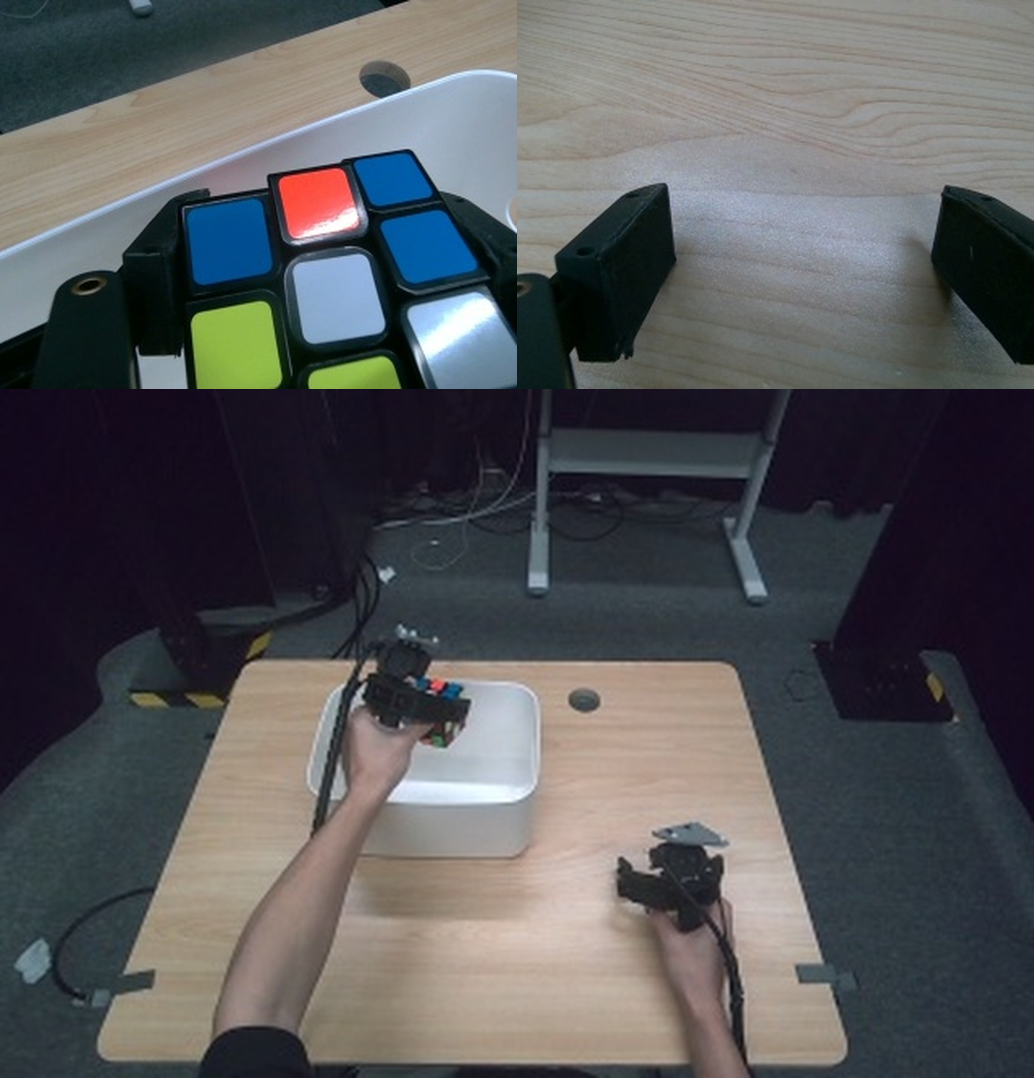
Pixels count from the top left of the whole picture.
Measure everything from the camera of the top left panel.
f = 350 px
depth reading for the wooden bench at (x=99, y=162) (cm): 28.4
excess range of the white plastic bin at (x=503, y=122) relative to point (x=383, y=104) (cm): 2.0
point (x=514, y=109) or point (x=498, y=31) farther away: point (x=498, y=31)
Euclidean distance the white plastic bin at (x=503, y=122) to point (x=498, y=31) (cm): 30.6
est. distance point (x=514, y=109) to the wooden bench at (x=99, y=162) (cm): 27.4
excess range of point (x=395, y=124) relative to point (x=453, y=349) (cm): 7.8
